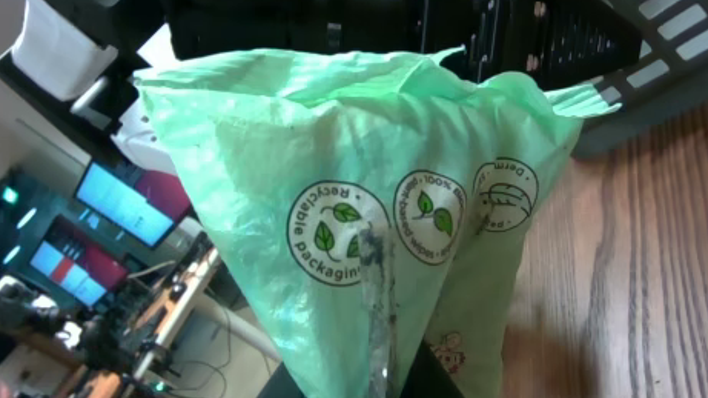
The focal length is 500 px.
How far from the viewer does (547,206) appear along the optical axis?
441 millimetres

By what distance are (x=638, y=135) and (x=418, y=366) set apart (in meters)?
0.40

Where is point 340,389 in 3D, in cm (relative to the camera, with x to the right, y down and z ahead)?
(-0.2, 2.6, 7.0)

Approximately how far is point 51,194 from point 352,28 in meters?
4.50

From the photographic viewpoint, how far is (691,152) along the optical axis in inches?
13.61

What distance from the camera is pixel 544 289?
38.1 centimetres

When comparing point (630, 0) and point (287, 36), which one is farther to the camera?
point (630, 0)

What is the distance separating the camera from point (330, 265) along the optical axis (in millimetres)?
68

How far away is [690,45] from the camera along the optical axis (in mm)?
325

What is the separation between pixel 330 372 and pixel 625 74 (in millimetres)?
369

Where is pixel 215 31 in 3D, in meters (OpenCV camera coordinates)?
(-0.059, -0.072, 0.212)

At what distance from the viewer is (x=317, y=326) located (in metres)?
0.07

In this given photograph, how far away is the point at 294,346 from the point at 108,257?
7.379ft

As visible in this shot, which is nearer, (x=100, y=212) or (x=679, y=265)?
(x=679, y=265)

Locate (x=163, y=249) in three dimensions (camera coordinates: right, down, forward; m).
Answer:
(-0.750, 0.199, 1.987)

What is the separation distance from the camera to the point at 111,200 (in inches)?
74.81

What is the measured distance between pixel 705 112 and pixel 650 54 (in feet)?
0.22

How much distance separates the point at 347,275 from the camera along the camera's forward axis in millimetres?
69

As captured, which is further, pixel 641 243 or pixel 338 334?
pixel 641 243

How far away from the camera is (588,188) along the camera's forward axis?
1.351 ft

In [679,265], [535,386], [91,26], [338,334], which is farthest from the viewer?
[535,386]

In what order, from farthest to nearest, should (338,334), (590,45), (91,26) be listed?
(91,26), (590,45), (338,334)

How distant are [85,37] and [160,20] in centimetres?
5.7
